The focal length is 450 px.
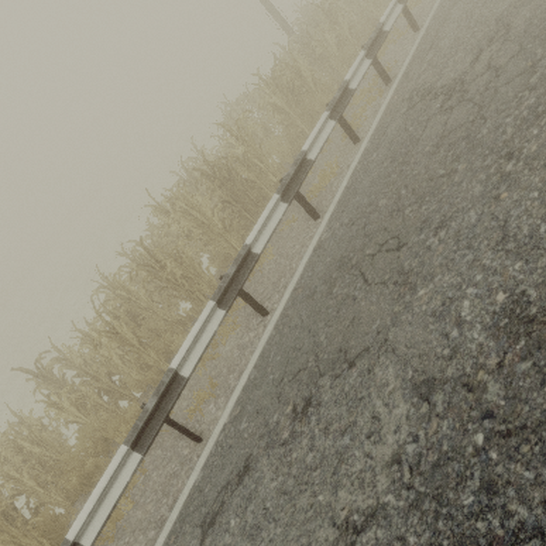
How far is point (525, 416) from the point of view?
9.08 feet

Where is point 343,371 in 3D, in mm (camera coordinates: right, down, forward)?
(679, 964, 4279)

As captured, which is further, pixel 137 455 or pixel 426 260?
pixel 137 455

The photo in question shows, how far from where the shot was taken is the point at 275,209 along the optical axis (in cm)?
680

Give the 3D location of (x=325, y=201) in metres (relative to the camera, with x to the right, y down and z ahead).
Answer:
(0.90, -1.21, 7.93)

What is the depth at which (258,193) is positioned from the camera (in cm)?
927

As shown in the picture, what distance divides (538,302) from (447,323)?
70cm

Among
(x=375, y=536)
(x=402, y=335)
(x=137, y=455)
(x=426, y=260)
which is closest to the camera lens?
(x=375, y=536)

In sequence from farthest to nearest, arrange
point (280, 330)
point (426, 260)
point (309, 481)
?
point (280, 330), point (426, 260), point (309, 481)

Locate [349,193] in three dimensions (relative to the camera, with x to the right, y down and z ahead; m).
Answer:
(1.17, -1.18, 7.05)

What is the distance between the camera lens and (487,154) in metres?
5.02

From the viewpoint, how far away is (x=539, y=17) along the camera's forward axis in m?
6.32

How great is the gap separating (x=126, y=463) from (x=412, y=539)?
10.7 feet

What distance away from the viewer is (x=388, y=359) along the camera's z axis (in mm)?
3950

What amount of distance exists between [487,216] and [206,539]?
13.3 feet

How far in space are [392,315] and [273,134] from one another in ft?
29.1

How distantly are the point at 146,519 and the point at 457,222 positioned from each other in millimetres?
4962

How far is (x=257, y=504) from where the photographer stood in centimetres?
390

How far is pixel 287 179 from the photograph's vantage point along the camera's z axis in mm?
6953

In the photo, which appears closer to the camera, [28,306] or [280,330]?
[280,330]

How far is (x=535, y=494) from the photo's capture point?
7.97 ft

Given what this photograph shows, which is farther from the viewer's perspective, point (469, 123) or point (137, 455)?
point (469, 123)
